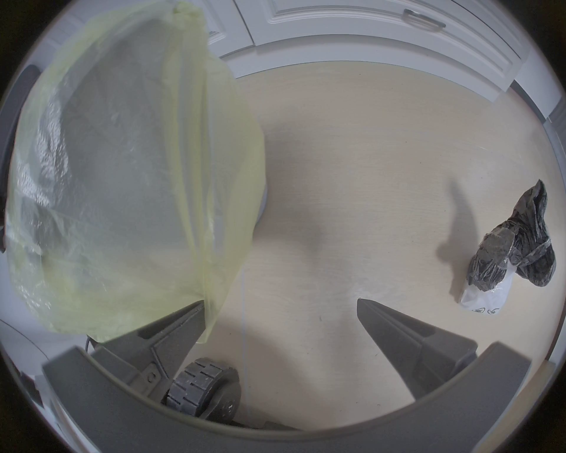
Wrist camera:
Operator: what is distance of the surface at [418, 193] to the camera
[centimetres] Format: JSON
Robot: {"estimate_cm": 18.6}
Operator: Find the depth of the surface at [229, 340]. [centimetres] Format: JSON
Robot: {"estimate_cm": 22.1}
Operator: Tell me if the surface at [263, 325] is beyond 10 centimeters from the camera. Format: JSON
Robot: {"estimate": true}
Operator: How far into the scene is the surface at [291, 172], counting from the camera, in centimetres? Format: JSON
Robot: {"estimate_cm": 24.0}
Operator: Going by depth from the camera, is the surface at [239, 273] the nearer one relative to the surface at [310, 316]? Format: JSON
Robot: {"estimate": false}
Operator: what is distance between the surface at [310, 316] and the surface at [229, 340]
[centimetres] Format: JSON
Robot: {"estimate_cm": 15.3}
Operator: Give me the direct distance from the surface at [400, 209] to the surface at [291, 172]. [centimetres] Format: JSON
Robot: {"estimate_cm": 17.8}
